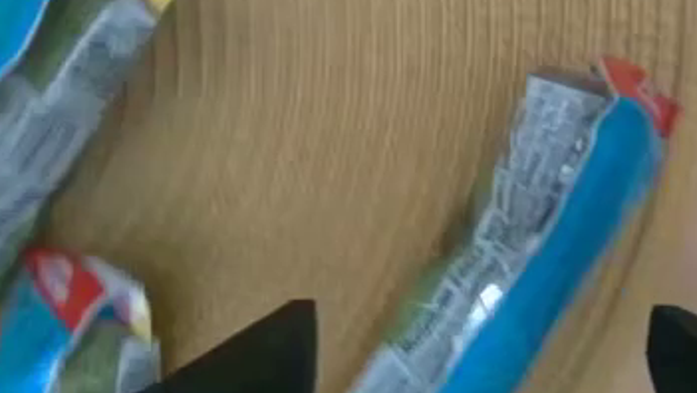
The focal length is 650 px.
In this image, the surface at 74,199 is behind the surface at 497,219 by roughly 3.3 cm.
